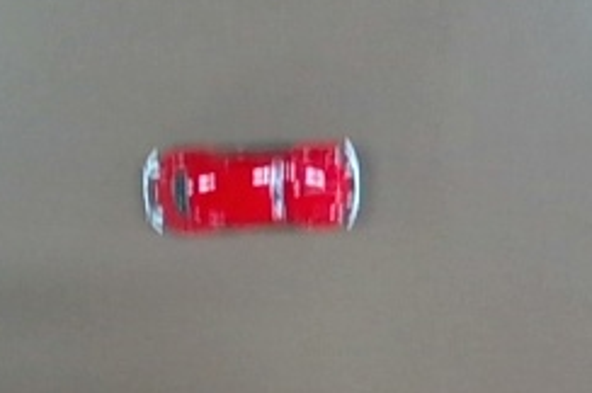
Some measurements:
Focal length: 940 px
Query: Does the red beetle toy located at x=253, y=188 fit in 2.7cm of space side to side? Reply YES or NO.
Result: NO
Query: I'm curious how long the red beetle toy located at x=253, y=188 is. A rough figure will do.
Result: Taking its longest dimension, the red beetle toy located at x=253, y=188 measures about 12cm.
